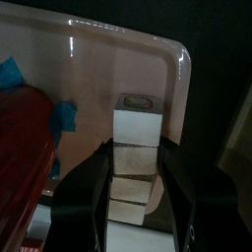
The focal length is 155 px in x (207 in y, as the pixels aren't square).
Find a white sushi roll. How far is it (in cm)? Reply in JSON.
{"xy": [138, 123], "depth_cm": 11.9}
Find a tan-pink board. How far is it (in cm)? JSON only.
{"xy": [108, 49], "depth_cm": 13.7}
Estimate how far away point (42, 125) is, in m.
0.128
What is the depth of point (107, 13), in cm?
13.0
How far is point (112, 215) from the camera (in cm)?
14.7
